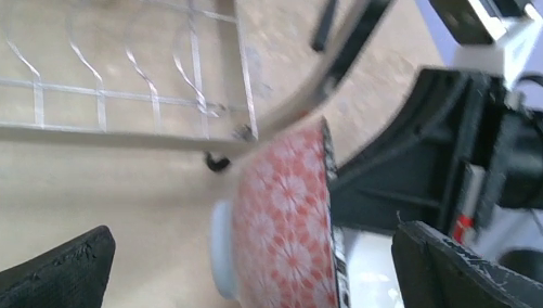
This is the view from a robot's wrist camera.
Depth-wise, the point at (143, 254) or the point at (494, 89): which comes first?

the point at (494, 89)

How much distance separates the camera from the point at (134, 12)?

40.1 centimeters

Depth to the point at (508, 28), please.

25.5 centimeters

